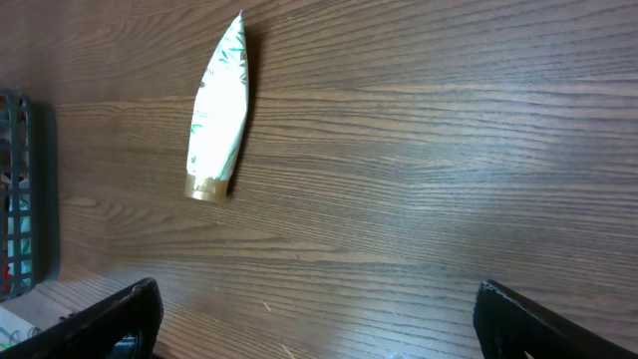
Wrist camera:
What distance is the tube at x=220, y=108 from the camera at?
~0.359 metres
How long is the tube at x=220, y=108, as best you can tell?
~0.200 metres
